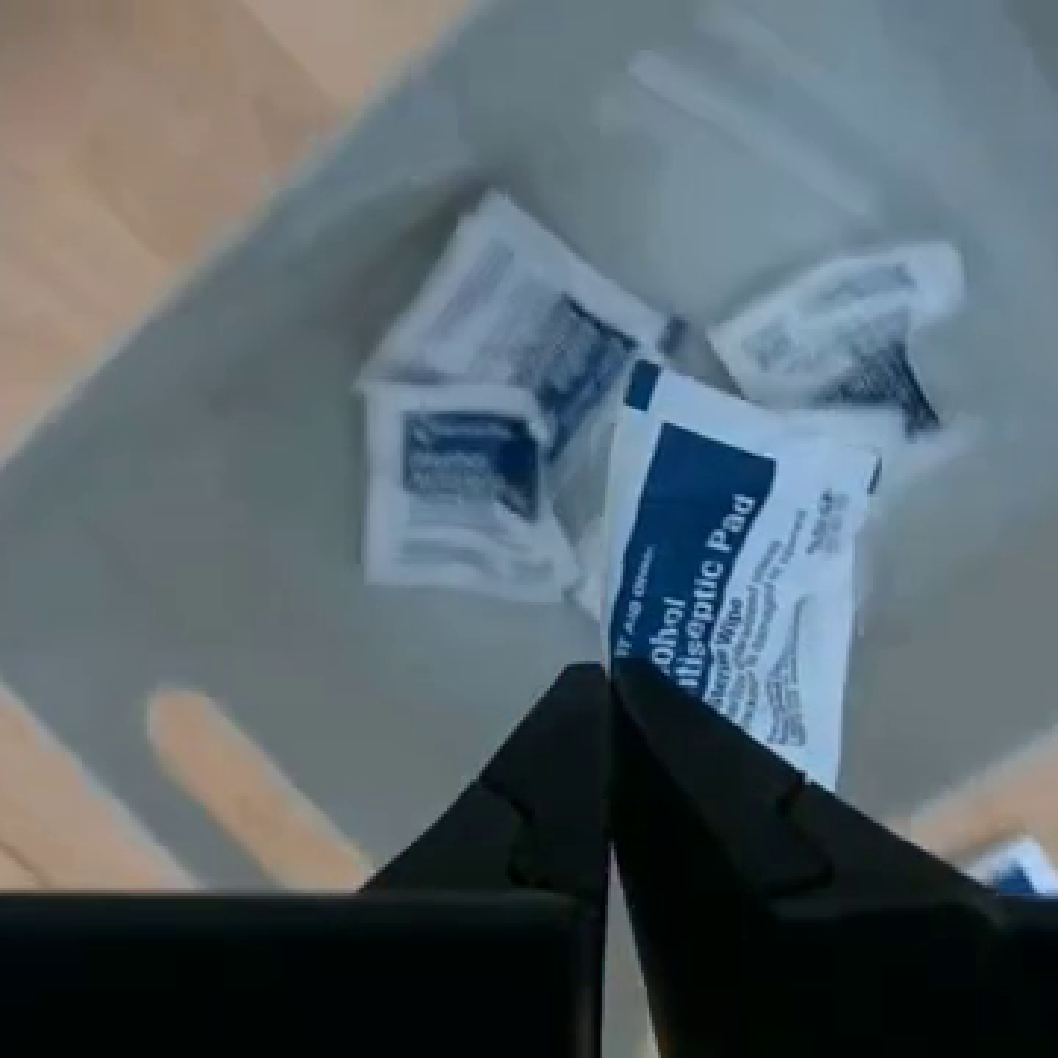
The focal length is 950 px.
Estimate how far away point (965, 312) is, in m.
0.181
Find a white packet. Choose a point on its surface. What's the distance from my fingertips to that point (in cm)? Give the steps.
Where the fingertips would meet: at (601, 698), depth: about 10.9 cm
White packet: at (462, 530), depth: about 19.4 cm
Forward = object depth - fingertip depth = 19.4 - 10.9 = 8.5 cm
Right of the fingertips: about -2.0 cm
Down from the fingertips: about -2.0 cm
Total distance = sqrt(forward^2 + right^2 + down^2) = sqrt(8.5^2 + (-2.0)^2 + (-2.0)^2) = 9.0 cm
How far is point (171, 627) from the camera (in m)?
0.203
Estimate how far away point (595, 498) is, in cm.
19.4
